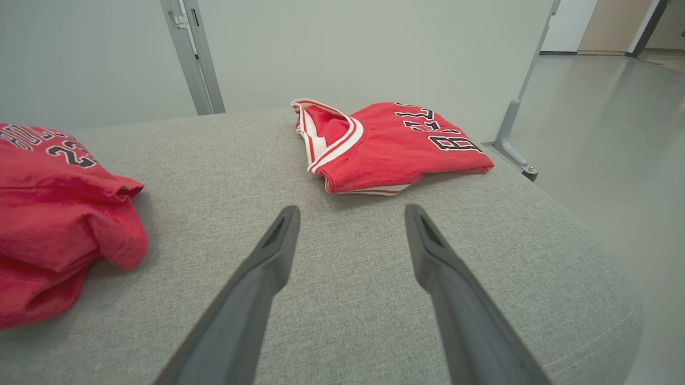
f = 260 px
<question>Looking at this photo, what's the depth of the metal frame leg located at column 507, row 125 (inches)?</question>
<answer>38.5 in</answer>
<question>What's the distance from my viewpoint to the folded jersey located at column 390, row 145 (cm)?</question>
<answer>29.1 cm</answer>
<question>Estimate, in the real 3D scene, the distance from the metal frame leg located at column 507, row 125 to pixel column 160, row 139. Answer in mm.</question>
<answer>1092 mm</answer>
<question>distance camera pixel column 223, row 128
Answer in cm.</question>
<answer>37.2 cm</answer>
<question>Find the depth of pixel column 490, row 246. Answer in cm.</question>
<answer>23.5 cm</answer>
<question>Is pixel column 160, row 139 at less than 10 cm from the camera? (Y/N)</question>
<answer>N</answer>
